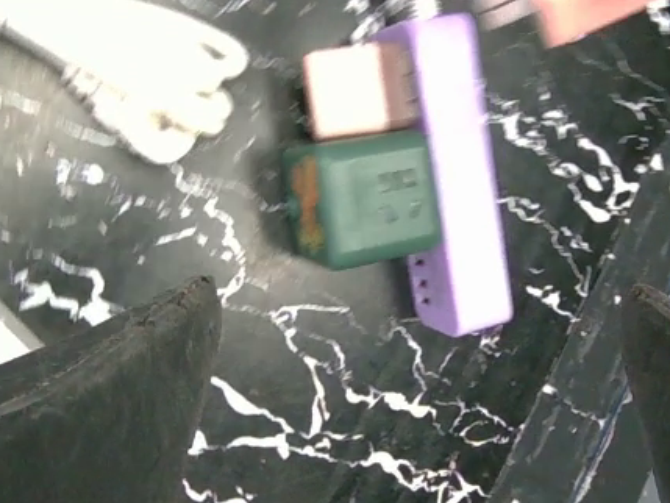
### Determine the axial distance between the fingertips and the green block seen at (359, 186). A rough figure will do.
12cm

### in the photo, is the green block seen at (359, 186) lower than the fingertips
no

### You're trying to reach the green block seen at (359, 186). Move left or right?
left

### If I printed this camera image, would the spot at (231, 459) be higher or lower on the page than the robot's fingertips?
lower

